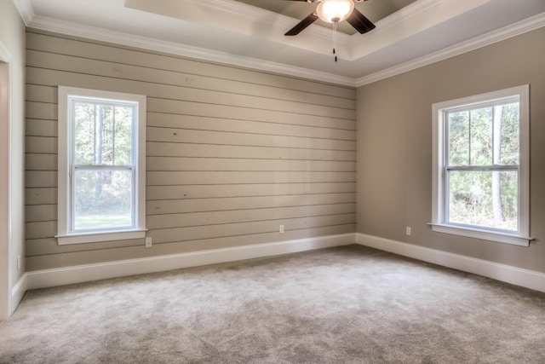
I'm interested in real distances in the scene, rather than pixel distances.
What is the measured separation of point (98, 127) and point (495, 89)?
174 inches

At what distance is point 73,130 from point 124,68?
2.88ft

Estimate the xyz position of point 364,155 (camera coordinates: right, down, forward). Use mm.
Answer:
(1511, -436, 5223)

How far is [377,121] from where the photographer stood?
496 cm

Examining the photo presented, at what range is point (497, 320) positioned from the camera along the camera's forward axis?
2.55m

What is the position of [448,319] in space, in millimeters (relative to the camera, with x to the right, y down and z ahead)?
(1427, 1113, 2568)

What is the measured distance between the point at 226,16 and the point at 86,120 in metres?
1.92

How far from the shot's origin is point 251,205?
14.4 ft

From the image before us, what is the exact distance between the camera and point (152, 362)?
1978 millimetres

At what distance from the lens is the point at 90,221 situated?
3.53 meters

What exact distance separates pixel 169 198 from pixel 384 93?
3.50 m

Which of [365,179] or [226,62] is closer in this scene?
[226,62]

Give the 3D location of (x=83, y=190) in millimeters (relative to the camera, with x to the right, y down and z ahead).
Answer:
(-2079, 93, 3473)

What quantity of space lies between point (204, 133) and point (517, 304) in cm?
371

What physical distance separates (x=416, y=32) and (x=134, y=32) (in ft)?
10.3

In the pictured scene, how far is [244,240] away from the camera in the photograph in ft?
14.3

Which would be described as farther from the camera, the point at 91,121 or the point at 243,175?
the point at 243,175

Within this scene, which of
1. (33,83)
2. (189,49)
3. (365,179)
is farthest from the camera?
(365,179)

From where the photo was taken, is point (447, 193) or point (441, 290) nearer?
point (441, 290)

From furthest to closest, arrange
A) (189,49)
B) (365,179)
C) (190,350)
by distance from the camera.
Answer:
(365,179) → (189,49) → (190,350)

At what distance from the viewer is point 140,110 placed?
3645mm

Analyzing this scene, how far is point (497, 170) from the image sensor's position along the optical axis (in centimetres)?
357

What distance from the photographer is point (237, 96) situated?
4.26 m
